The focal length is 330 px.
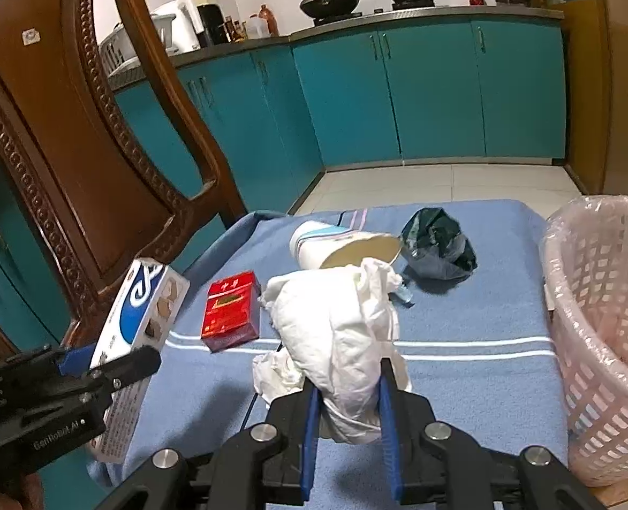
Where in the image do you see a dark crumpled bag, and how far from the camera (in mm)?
(440, 252), 265 mm

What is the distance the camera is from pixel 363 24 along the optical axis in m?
1.212

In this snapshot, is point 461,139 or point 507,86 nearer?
point 507,86

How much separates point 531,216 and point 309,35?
1417 millimetres

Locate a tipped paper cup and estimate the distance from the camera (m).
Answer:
(340, 250), 0.259 m

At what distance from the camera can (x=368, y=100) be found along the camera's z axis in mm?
1448

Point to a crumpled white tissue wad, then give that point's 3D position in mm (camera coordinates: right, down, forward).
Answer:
(340,325), at (8, 22, 104)

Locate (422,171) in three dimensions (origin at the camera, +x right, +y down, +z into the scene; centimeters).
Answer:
(51.5, -41.4, 150.4)

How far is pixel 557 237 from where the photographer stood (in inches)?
8.65

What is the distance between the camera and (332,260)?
25.5 cm

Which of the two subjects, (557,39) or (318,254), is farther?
(557,39)

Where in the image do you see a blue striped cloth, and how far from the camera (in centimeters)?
(464,367), 21.4 centimeters

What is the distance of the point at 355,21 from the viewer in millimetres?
1208

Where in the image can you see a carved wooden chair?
(72, 143)

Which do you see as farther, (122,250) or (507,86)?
(507,86)

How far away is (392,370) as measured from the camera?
10.2 cm

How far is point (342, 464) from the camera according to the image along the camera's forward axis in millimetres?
185

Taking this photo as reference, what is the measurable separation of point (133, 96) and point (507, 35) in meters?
1.407

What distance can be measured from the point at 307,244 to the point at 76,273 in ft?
0.766

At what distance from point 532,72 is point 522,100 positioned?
0.151 m

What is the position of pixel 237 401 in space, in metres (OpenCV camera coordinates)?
(-0.068, 0.122, 0.256)

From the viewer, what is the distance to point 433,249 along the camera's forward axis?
26.3 centimetres

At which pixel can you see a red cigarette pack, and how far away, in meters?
(230, 311), 0.326 meters
